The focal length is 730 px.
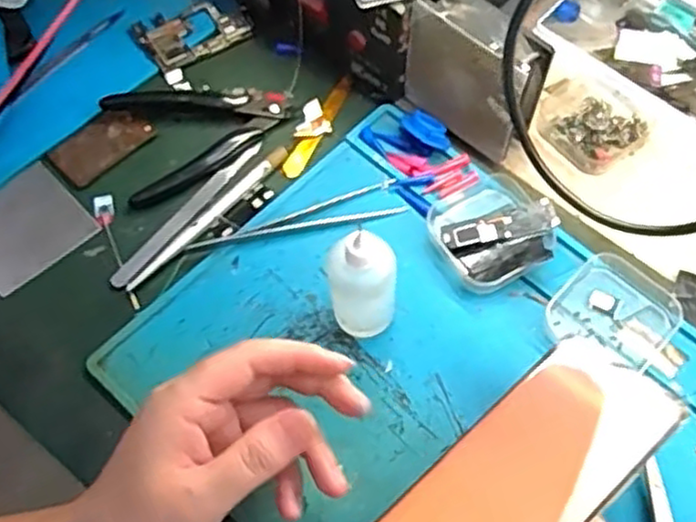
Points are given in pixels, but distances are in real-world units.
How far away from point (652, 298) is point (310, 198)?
0.214 metres

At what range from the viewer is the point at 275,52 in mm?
514

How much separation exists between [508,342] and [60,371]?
0.818ft

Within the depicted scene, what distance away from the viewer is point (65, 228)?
459 mm

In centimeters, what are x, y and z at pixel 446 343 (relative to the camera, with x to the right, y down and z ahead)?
(5.7, 4.8, 41.2)

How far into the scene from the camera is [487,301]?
1.386 feet

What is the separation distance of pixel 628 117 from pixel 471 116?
0.108m

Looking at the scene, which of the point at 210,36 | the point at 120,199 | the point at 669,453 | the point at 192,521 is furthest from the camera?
the point at 210,36

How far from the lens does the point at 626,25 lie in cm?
51.8

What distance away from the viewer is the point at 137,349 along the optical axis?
1.368 feet

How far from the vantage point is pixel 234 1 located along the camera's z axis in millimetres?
538

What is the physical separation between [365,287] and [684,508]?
20.3cm

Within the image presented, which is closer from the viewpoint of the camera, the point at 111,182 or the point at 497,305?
the point at 497,305

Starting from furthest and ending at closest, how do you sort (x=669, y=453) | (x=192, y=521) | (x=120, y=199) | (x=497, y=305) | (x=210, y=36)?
1. (x=210, y=36)
2. (x=120, y=199)
3. (x=497, y=305)
4. (x=669, y=453)
5. (x=192, y=521)

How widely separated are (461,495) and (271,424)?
0.316 ft

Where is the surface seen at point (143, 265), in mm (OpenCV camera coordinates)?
(-118, 4, 442)

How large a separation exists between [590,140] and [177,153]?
264 mm

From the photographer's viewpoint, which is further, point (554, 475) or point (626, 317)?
point (626, 317)

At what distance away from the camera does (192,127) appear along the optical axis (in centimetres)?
49.1

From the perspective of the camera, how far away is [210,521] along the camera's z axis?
31.7cm

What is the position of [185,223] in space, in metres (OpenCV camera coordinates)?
(-0.096, -0.022, 0.454)

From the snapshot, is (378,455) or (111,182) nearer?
(378,455)

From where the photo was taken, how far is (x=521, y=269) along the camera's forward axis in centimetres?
41.4
